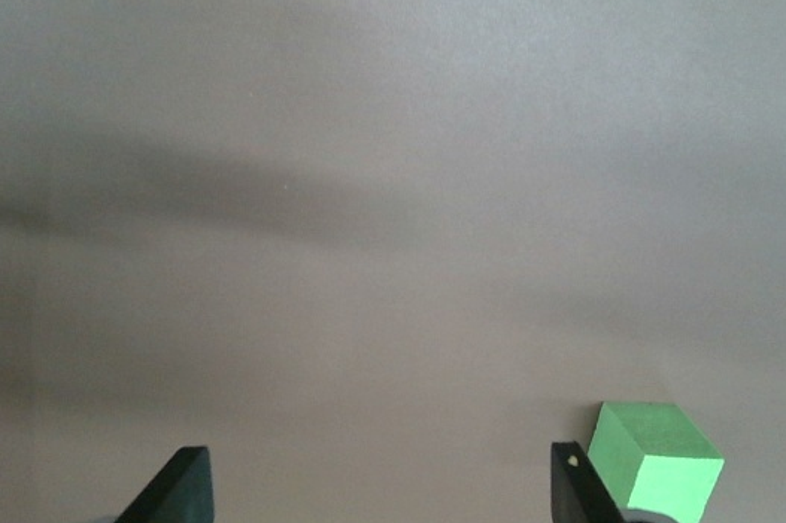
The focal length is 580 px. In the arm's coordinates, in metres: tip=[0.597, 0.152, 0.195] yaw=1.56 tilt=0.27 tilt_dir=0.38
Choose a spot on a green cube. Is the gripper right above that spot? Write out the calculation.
Green cube: at (654, 461)
Where the gripper would land: (365, 223)
Error right in the image ≈ 0.179 m
Error up in the image ≈ -0.153 m
Image right, in the arm's axes = (cos(yaw), sin(yaw)) = (cos(1.56), sin(1.56)) = (0.011, 1.000)
Image up, in the arm's axes = (-sin(yaw), cos(yaw)) = (-1.000, 0.011)
Move = error right × image right + error up × image up = 0.179 × (0.011, 1.000) + (-0.153) × (-1.000, 0.011) = (0.155, 0.177) m
Goal = tip + move = (0.597, 0.152) + (0.155, 0.177) = (0.752, 0.329) m
Distance to move = √(0.155² + 0.177²) = 0.235 m
Lined up (within 0.02 m)? 0.235 ≥ 0.02, so no
